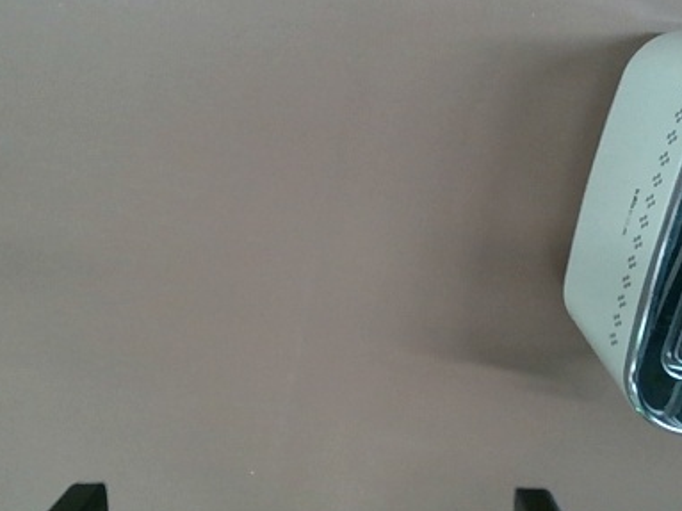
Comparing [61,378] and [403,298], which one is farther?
[61,378]

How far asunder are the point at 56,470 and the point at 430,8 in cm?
53.8

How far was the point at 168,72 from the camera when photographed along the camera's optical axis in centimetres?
54.6

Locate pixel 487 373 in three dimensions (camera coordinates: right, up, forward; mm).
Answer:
(129, -104, 606)

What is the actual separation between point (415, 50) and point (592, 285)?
0.728 feet

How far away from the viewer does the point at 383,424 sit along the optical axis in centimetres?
62.7

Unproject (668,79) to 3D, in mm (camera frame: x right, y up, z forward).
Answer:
(207, 111, 426)

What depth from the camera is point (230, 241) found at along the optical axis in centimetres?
58.4

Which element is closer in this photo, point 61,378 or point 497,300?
point 497,300

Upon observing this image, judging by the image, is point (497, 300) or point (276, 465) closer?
point (497, 300)

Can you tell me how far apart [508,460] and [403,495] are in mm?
104

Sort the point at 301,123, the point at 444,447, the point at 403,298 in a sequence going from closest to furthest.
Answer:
the point at 301,123, the point at 403,298, the point at 444,447

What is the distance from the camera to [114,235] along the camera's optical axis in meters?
0.589

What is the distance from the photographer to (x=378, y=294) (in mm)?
591

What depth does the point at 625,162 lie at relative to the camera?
465mm

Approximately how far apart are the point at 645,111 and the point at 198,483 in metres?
0.504

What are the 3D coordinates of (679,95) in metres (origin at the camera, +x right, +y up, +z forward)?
(0.203, 0.096, 0.404)

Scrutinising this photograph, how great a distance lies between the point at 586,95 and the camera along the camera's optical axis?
53.2 cm

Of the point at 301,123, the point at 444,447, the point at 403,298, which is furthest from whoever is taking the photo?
the point at 444,447

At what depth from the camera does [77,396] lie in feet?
2.088

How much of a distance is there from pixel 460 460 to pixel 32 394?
0.398 m

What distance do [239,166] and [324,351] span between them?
0.177 metres

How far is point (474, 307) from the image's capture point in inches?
23.18
